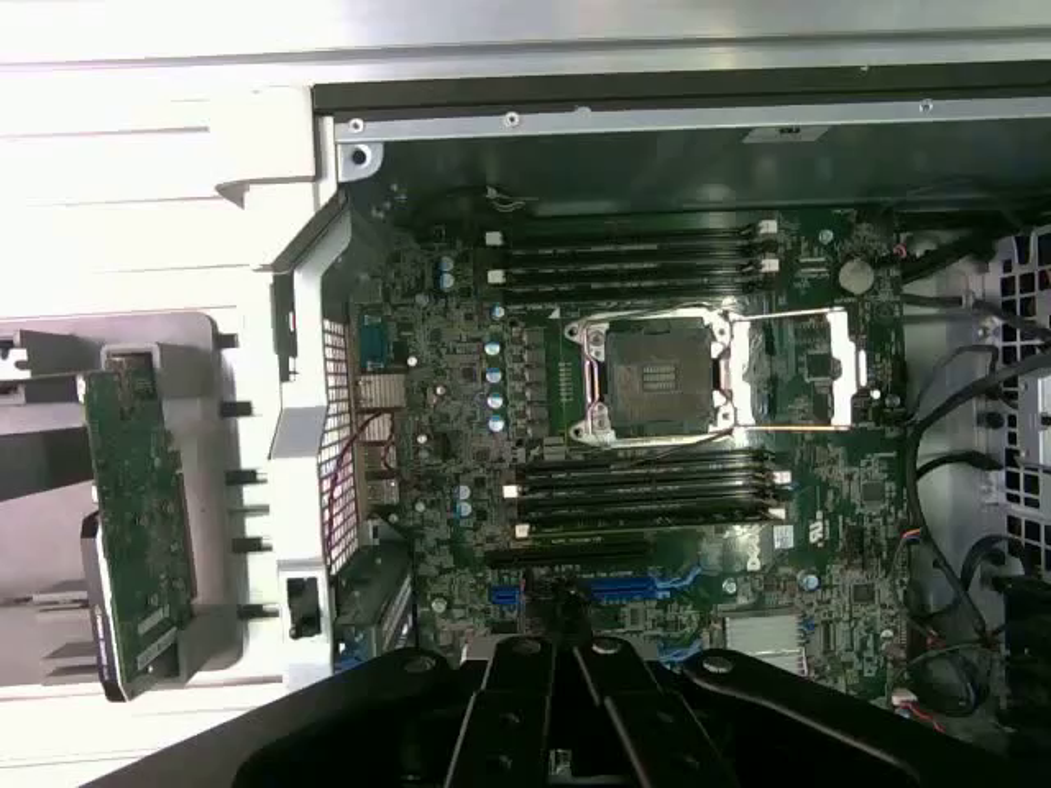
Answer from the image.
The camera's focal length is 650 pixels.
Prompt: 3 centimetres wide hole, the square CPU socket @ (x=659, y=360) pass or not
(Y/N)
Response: N

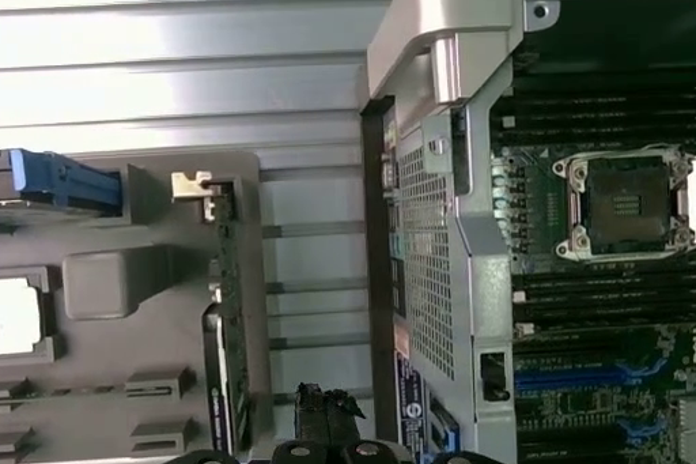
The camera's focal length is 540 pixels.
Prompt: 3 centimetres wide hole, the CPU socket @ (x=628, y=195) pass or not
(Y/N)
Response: N

